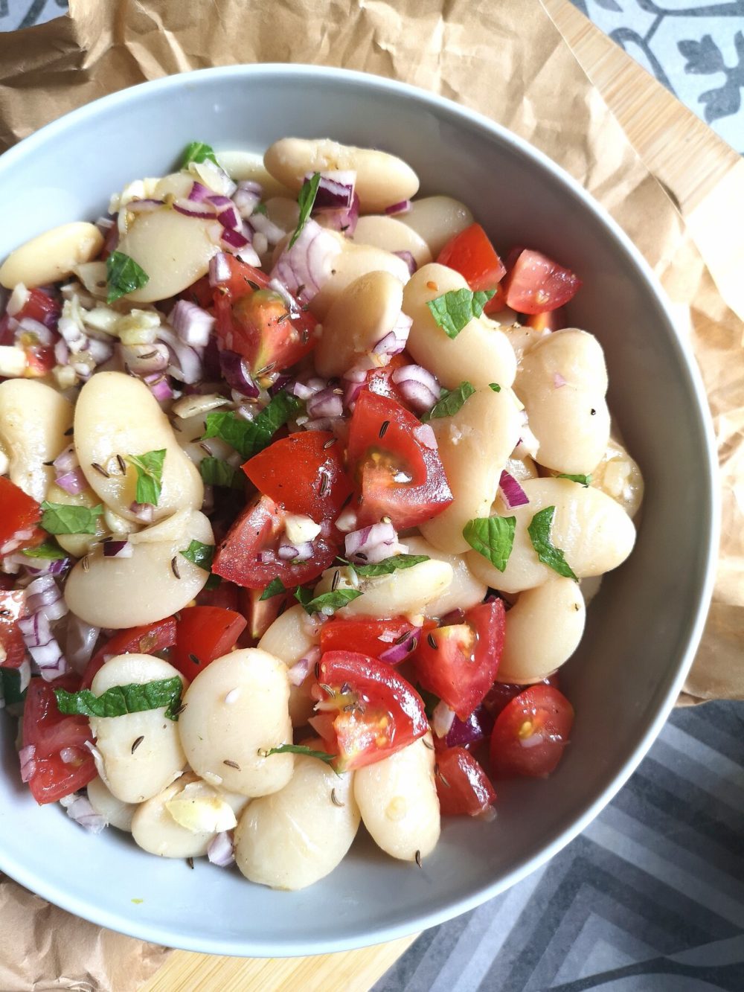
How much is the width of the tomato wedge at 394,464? About 0.7 inches.
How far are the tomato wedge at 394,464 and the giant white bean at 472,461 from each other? About 0.6 inches.
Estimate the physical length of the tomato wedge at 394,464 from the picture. About 1.2 inches.
